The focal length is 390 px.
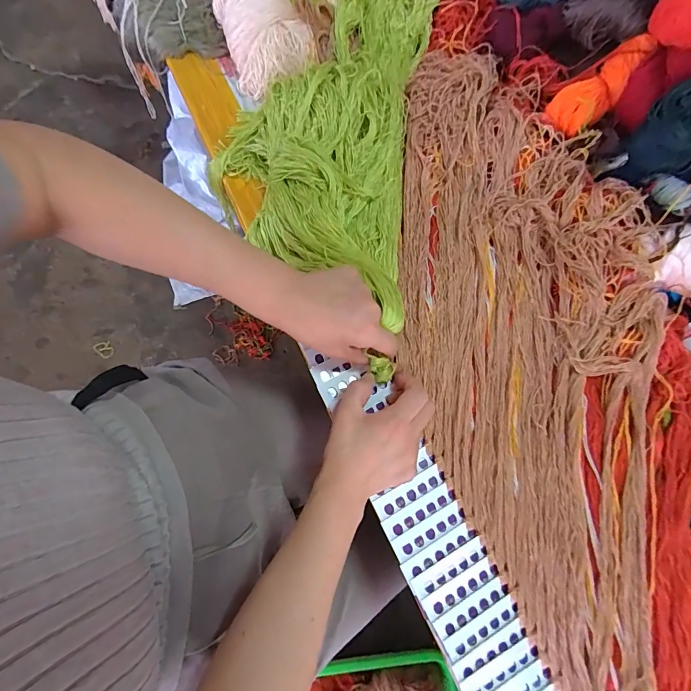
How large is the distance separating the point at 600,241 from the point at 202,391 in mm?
475

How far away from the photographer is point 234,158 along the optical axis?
48.3 centimetres

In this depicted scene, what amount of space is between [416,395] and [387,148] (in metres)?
0.307

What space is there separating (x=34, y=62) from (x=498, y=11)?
59.25 inches

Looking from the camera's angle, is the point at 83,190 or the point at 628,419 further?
the point at 628,419

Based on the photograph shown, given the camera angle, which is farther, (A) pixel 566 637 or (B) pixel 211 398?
(B) pixel 211 398

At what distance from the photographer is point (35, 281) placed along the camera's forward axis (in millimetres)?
1046

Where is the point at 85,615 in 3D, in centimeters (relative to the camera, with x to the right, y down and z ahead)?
(-14.0, 14.6, 21.0)

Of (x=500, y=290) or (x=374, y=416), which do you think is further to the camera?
(x=500, y=290)

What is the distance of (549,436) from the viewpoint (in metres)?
0.398

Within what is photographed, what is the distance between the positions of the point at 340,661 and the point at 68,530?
0.794 m

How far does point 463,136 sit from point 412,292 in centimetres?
19.3

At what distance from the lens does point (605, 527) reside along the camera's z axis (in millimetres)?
382

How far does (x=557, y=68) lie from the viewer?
0.435 m

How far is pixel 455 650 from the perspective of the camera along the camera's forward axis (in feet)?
1.180

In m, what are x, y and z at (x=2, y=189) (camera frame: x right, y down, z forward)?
(-0.216, -0.098, 0.245)

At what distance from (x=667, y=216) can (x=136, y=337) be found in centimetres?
109.9

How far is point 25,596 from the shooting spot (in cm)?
18.8

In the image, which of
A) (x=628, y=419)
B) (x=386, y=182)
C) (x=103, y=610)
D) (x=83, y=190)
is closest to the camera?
(x=103, y=610)

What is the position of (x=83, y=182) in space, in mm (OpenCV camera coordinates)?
(-199, -123, 295)

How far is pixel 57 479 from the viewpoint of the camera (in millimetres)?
226

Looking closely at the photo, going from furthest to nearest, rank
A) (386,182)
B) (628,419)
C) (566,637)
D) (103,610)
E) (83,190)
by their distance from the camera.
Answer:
(386,182) → (628,419) → (566,637) → (83,190) → (103,610)

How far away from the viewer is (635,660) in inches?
14.02
